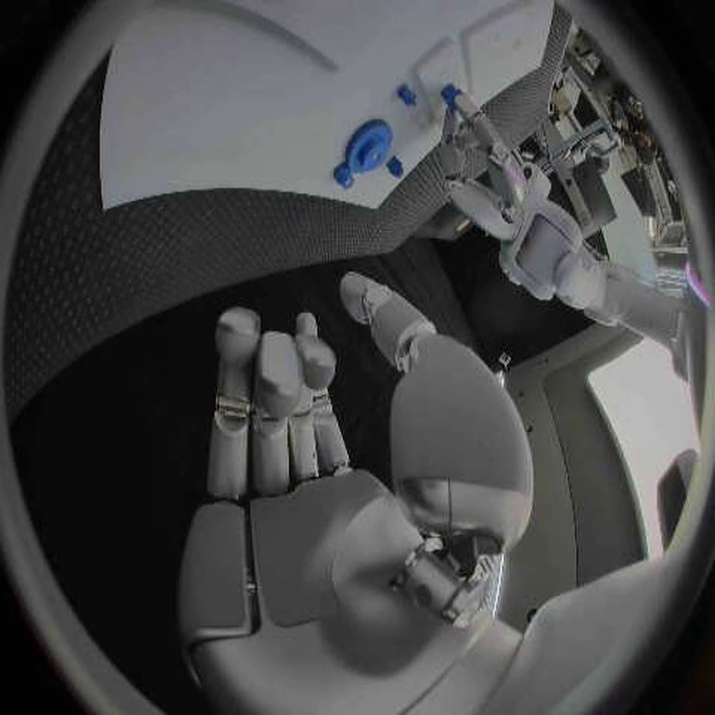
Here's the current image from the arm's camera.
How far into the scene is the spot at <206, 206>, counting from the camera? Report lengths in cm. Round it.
It's 13 cm away.
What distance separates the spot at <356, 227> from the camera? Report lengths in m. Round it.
I'd estimate 0.39 m.
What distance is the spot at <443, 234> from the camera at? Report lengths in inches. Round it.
I'd say 57 in.
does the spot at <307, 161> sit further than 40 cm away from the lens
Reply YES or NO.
NO
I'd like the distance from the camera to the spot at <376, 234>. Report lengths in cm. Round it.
Its depth is about 49 cm.
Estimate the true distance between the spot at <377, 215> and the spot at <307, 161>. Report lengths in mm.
Approximately 264 mm.
